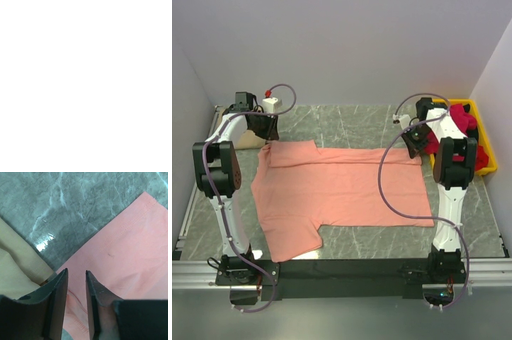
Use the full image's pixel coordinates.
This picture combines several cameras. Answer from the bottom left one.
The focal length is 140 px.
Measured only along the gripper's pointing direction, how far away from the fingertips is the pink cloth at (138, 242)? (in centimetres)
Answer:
7.2 centimetres or so.
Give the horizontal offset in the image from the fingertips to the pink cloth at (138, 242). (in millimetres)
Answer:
93 millimetres right or so.
